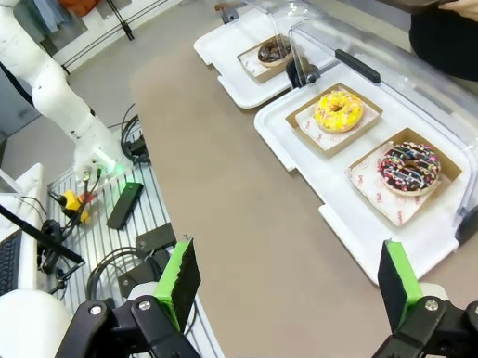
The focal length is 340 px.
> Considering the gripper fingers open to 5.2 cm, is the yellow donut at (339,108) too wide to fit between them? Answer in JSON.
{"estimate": true}
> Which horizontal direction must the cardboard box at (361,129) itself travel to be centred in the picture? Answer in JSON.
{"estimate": "left"}
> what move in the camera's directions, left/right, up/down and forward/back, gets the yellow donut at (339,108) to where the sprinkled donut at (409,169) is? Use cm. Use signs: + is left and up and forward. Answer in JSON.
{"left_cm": -8.1, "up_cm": -11.0, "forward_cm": -15.2}
